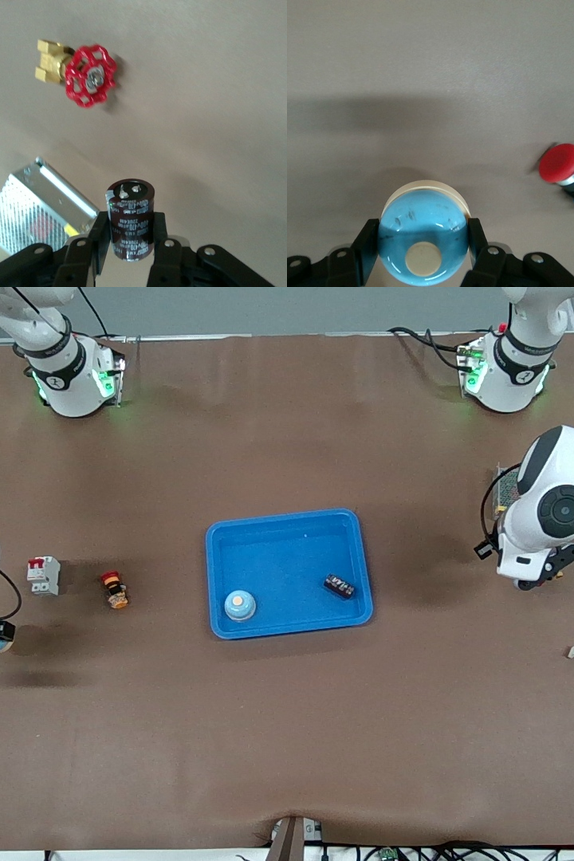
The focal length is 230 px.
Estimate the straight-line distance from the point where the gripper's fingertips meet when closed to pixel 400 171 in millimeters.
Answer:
62

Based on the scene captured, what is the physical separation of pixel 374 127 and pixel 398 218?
94 mm

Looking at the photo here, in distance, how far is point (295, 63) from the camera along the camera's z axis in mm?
193

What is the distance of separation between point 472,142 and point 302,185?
0.520ft

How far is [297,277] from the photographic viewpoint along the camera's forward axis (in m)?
0.100

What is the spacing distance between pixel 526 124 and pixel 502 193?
68 mm

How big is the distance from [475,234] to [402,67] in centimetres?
14.0

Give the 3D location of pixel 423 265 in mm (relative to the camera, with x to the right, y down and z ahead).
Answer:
(-4, 67, 126)

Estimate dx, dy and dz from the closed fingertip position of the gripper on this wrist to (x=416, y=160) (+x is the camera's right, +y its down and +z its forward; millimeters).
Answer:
(-7, -45, 45)

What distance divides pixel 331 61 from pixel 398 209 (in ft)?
0.444

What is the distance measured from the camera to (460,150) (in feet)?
0.677

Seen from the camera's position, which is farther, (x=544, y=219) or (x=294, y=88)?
(x=544, y=219)

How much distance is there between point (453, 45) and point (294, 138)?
0.158 m

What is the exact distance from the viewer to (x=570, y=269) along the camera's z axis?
232 mm

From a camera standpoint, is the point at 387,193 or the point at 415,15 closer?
the point at 415,15

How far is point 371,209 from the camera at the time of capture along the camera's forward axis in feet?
0.715

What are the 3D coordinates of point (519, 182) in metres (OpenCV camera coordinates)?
(0.083, 0.037, 0.212)

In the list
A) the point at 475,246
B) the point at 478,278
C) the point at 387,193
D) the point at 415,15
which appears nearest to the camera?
the point at 478,278

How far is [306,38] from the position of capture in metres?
0.189

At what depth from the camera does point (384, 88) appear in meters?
0.197

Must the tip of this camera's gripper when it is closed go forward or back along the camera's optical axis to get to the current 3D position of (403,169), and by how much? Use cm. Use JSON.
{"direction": "forward", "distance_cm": 4.6}

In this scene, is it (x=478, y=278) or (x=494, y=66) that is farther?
(x=494, y=66)

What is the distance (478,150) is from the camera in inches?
8.12

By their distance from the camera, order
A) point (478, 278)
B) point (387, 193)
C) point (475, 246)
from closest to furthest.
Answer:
point (478, 278)
point (475, 246)
point (387, 193)

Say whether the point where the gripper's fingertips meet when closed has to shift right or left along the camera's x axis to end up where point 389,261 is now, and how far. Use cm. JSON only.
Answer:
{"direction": "left", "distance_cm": 1.9}

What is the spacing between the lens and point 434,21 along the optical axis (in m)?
0.186

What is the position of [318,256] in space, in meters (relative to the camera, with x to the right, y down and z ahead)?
(-0.109, 0.111, 0.228)
